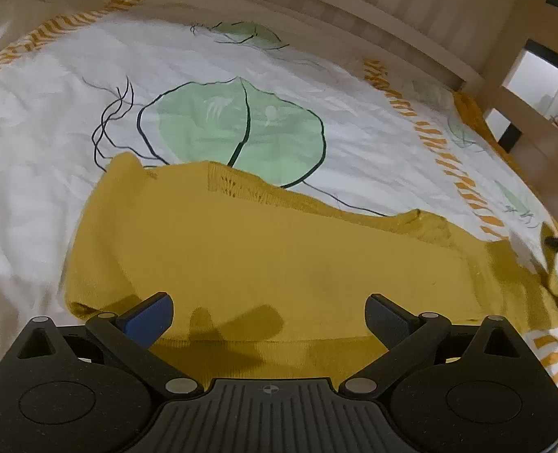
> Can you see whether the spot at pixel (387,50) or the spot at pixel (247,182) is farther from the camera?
spot at pixel (387,50)
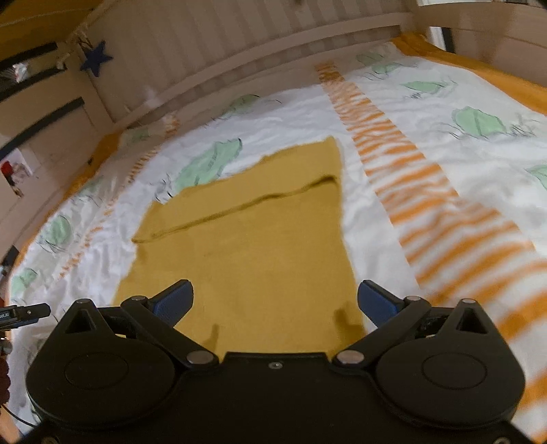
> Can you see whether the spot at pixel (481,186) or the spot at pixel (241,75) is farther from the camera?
spot at pixel (241,75)
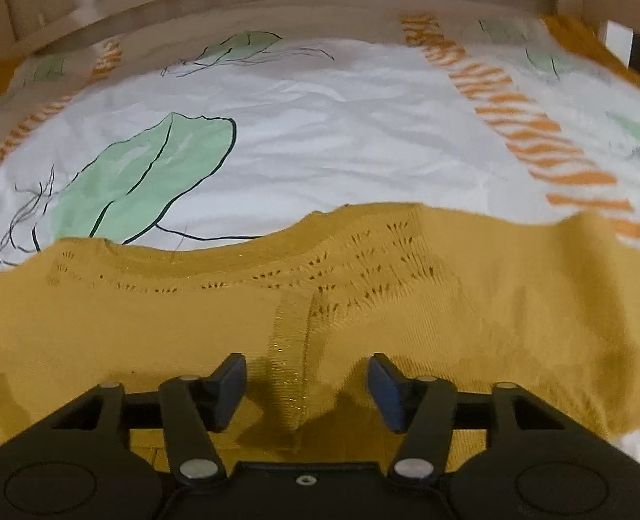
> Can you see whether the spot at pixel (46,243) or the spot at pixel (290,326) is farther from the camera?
spot at pixel (46,243)
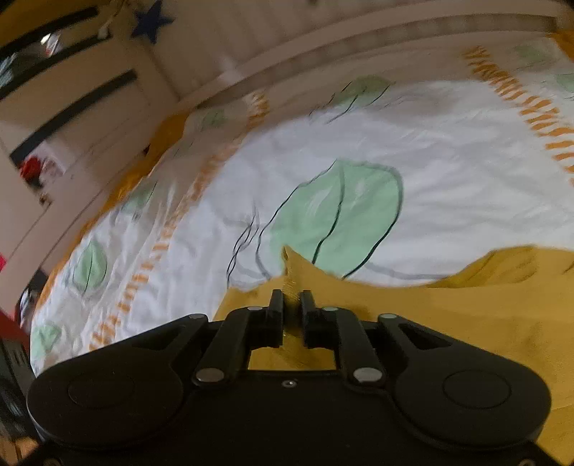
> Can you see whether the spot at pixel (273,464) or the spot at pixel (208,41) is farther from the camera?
spot at pixel (208,41)
